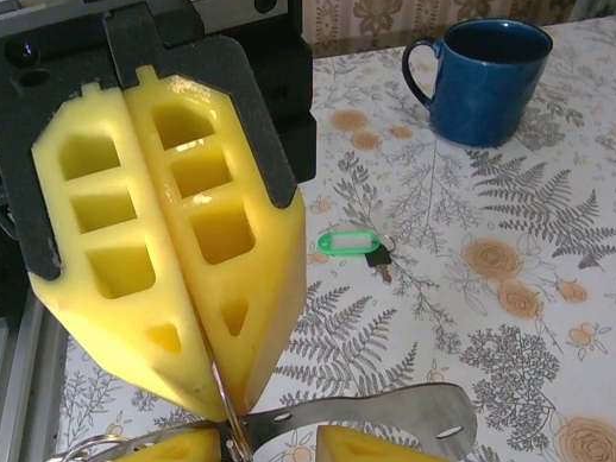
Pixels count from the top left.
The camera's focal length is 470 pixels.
In the camera's frame, moving the dark-headed key at (381, 263) to where the blue mug at (485, 71) is takes 93 mm to the right, 158 mm up and 23 mm forward.
Considering only the image's vertical axis, the way the blue mug lies from the green-headed key at (349, 242) is up.
In the photo, the green-headed key at (349, 242) appears, relative to the blue mug, more to the left.
